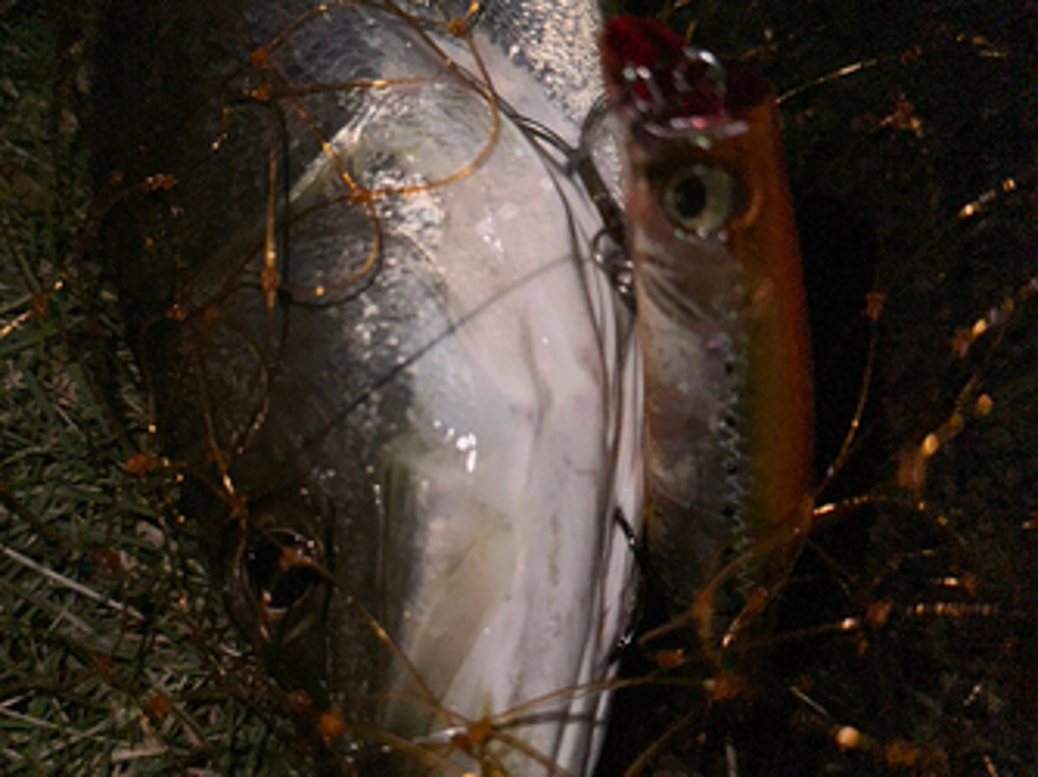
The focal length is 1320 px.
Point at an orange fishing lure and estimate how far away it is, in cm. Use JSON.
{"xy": [713, 315], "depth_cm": 19.2}
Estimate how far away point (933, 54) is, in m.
0.261
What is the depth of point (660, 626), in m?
0.217
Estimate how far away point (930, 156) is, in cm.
25.8
